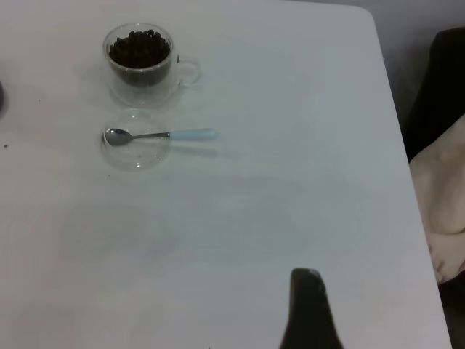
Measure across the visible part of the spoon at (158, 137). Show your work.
Real size: about 13.8 cm
Edge pixels: (104, 137), (216, 137)
Size in the image = 216 - 104 = 112 px
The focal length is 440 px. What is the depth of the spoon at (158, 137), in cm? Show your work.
Distance from the camera = focal length * real size / size in the image = 440 * 13.8 / 112 = 54.2 cm
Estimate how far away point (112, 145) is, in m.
0.544
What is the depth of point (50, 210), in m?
0.493
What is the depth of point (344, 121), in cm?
59.7
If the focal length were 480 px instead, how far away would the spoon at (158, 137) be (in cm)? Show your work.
Distance from the camera = focal length * real size / size in the image = 480 * 13.8 / 112 = 59.1 cm
